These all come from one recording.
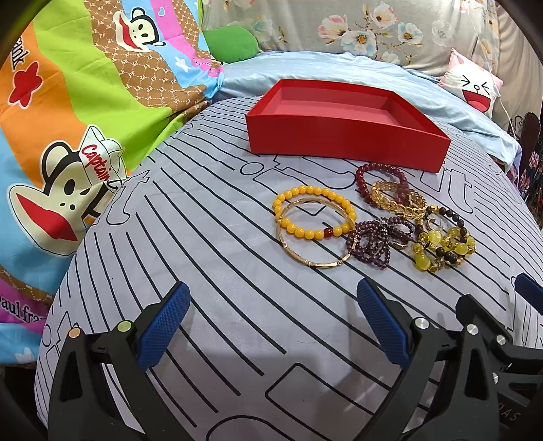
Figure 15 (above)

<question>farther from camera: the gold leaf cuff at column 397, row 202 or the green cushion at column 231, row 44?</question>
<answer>It would be the green cushion.</answer>
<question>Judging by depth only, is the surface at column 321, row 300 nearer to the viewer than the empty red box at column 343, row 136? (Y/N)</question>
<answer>Y</answer>
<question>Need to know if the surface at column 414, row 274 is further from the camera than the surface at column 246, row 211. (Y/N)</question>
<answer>N</answer>
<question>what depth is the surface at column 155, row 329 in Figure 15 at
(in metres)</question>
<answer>About 0.071 meters from the camera.</answer>
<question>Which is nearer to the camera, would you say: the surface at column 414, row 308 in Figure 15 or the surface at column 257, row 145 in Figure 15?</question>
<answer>The surface at column 414, row 308 in Figure 15 is nearer.</answer>
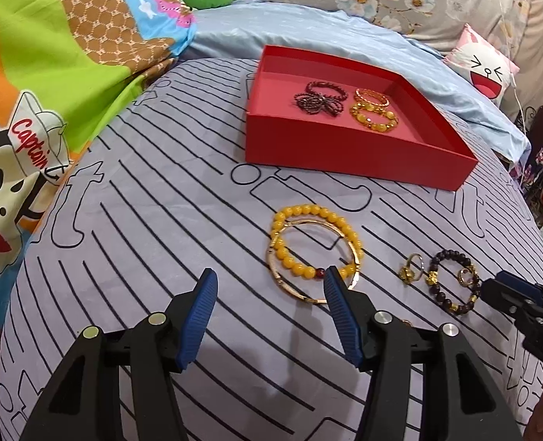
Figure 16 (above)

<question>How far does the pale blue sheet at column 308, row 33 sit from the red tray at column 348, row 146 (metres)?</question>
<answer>0.487 meters</answer>
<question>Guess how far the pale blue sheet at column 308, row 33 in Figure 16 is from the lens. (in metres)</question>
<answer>Depth: 0.457 meters.</answer>
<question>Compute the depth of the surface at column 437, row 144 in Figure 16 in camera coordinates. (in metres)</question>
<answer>It's roughly 0.245 meters from the lens.</answer>
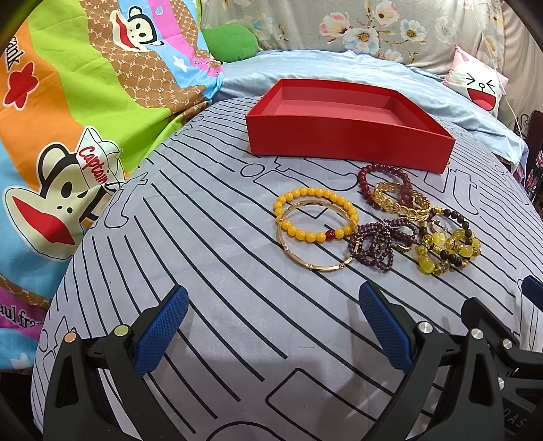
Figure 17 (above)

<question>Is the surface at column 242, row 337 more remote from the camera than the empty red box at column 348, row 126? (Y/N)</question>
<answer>N</answer>
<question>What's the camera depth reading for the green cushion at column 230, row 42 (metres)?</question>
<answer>That's 0.801 meters.</answer>
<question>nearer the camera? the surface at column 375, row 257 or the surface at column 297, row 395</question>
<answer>the surface at column 297, row 395</answer>
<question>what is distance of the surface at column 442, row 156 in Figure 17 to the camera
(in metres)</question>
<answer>0.178 meters from the camera.</answer>
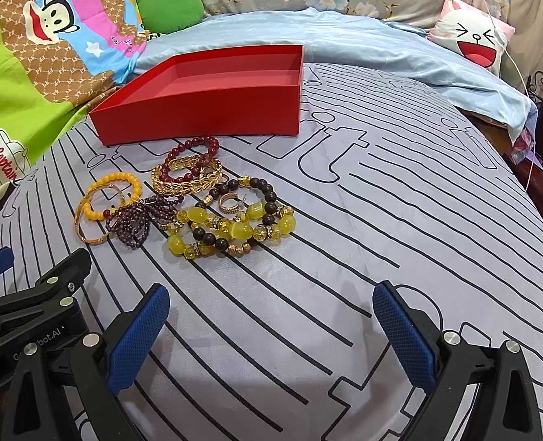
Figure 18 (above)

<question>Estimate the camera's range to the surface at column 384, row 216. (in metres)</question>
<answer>0.163 meters, roughly.</answer>
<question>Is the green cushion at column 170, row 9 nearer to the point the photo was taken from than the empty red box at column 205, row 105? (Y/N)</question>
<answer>N</answer>
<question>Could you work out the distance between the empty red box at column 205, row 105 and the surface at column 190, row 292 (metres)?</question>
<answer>Estimated: 0.165 meters.</answer>
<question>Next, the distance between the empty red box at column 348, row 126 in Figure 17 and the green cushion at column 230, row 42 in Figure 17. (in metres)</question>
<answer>Roughly 1.064 meters.</answer>
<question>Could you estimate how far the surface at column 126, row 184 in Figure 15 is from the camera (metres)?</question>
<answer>I'd estimate 0.223 meters.</answer>
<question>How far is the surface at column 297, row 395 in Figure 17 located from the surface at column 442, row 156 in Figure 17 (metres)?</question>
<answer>Somewhere around 0.265 meters.</answer>
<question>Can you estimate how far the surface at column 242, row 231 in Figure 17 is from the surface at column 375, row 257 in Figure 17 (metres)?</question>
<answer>Around 0.102 meters.</answer>
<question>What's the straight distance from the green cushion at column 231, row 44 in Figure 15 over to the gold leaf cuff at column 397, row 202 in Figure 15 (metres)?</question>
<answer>Roughly 1.144 meters in a straight line.</answer>
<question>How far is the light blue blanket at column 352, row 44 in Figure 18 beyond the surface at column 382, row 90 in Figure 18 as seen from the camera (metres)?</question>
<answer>The light blue blanket at column 352, row 44 in Figure 18 is farther by 0.132 meters.</answer>
